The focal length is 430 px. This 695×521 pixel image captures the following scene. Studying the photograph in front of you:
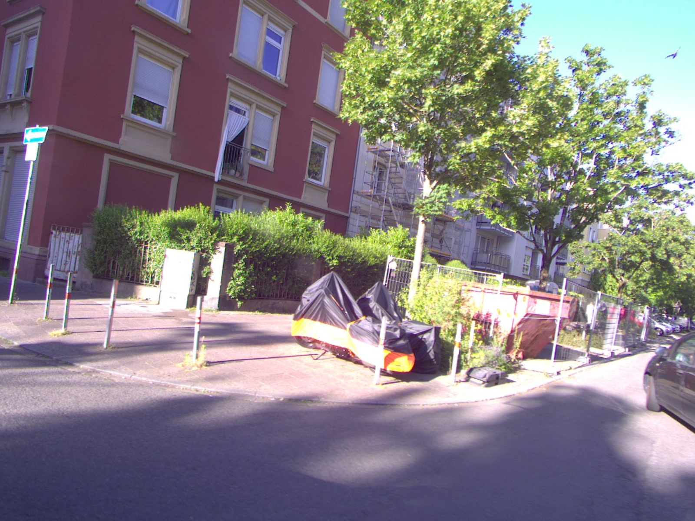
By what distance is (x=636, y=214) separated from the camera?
29.4 meters

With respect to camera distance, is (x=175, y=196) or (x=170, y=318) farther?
(x=175, y=196)

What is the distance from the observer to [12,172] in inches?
515

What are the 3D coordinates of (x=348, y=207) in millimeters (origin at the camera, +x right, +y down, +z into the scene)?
(46, -2382, 20261)

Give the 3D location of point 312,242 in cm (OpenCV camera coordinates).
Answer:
(-105, -52, 1294)

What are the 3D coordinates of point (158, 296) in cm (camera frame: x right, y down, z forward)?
(-469, 87, 1071)

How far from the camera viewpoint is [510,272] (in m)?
32.6

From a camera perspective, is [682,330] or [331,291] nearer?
[331,291]

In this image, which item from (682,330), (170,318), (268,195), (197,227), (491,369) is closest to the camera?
(491,369)

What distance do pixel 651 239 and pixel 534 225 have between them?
1745 centimetres

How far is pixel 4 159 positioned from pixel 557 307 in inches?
630

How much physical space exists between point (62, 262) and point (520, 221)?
1669 centimetres

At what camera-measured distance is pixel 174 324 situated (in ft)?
28.3

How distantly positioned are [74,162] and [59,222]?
1.60m

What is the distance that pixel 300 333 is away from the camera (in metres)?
7.77

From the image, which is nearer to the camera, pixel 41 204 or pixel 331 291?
pixel 331 291

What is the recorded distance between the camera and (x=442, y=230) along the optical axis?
2705 centimetres

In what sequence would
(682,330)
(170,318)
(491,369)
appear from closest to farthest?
(491,369) < (170,318) < (682,330)

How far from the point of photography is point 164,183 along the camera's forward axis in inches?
543

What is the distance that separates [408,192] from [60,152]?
14.1 m

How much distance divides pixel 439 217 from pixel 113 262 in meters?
8.63

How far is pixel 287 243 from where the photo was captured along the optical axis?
469 inches

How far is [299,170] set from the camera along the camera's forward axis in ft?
58.3
